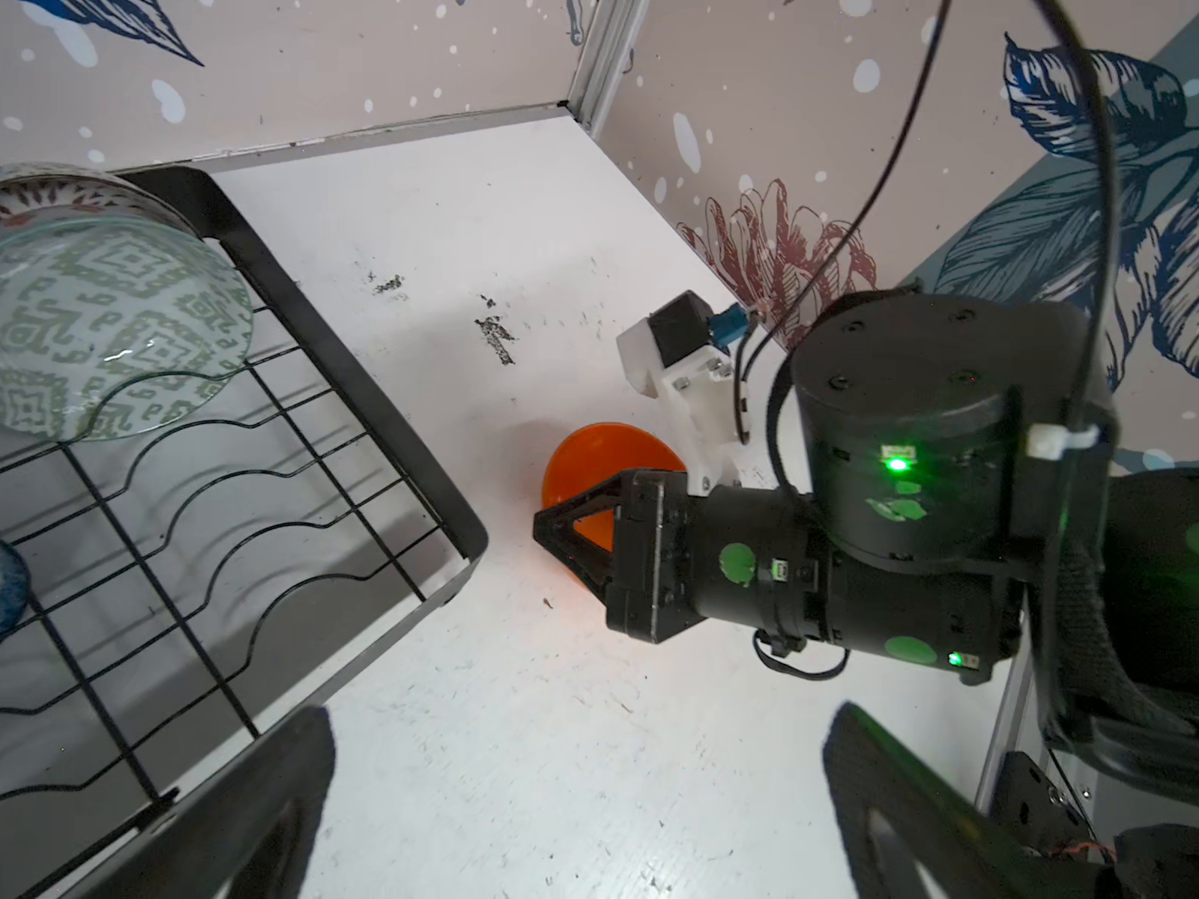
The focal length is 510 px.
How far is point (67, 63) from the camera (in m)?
0.332
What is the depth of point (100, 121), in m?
0.364
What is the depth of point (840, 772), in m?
0.089
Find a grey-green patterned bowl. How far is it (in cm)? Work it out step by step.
Pixel: (86, 304)
Opposite edges: (79, 219), (103, 438)
Span in the image = √((103 − 79)² + (438 − 219)²) = 220 px
Actual span ≈ 10.4 cm
Depth = focal length × actual span ÷ span in the image = 510 × 10.4 ÷ 220 = 24.1 cm
